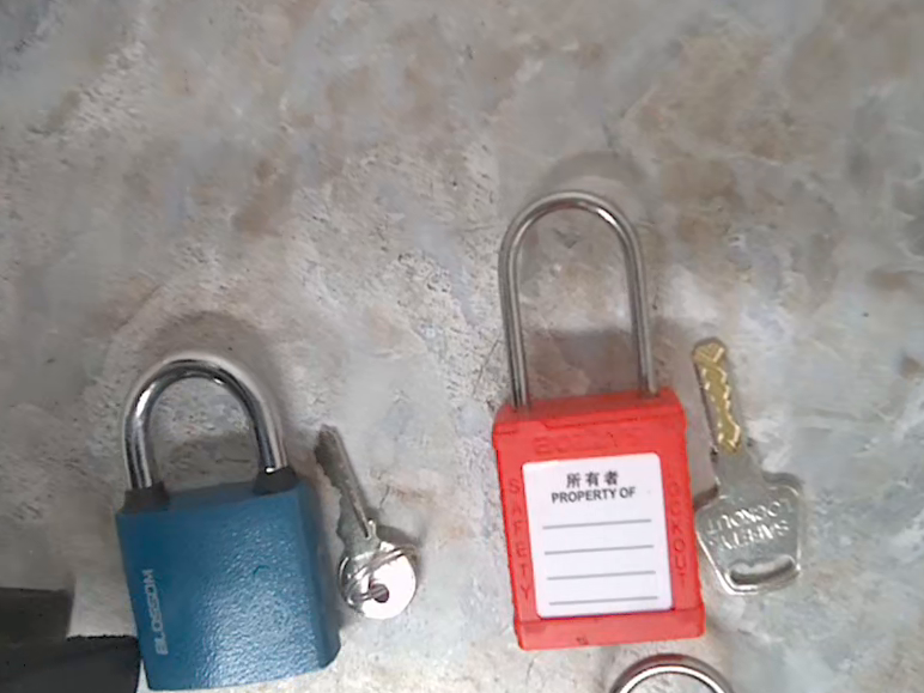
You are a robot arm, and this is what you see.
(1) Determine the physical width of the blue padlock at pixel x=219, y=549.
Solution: About 4.5 centimeters.
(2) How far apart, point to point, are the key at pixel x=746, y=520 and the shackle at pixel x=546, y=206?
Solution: About 7.8 centimeters.
